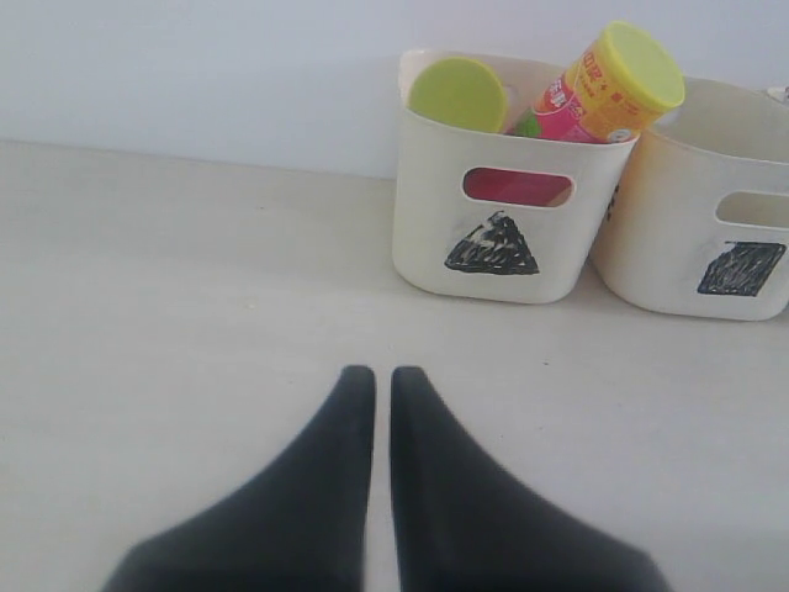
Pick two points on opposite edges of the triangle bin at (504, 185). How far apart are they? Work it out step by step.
Physical size ≈ 15.7 cm
Edges: (397, 169), (613, 188)
Size in pixels = sqrt((613 - 397)^2 + (188 - 169)^2) = 217 px
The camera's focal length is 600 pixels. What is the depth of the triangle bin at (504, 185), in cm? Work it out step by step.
Distance from the camera = focal length * physical size / size in pixels = 600 * 15.7 / 217 = 43.4 cm
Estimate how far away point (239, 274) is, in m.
0.488
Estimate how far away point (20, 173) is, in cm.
59.4
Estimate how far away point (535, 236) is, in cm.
44.9
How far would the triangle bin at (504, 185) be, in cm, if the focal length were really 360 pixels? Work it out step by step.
Distance from the camera = focal length * physical size / size in pixels = 360 * 15.7 / 217 = 26.0 cm
